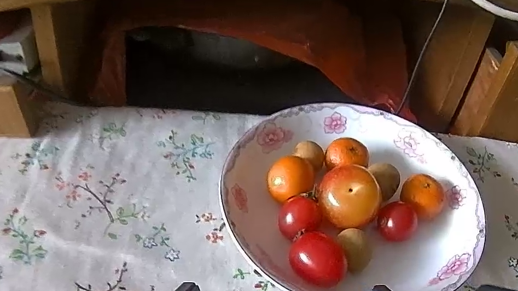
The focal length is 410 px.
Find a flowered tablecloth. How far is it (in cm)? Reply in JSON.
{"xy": [70, 213], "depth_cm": 27.0}
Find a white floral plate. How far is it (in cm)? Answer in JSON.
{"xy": [431, 267], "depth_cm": 26.0}
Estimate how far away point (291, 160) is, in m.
0.277
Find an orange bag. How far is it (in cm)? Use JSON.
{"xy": [289, 33], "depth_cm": 37.4}
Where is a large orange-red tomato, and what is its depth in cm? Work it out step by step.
Position in the image: (349, 196)
Edge pixels: (338, 166), (361, 228)
Size in pixels = sqrt((361 - 338)^2 + (228 - 166)^2) = 66 px
Physical size ≈ 4.3 cm
Distance = focal length * physical size / size in pixels = 410 * 4.3 / 66 = 26.7 cm
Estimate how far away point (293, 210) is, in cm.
26.0
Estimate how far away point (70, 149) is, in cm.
31.2
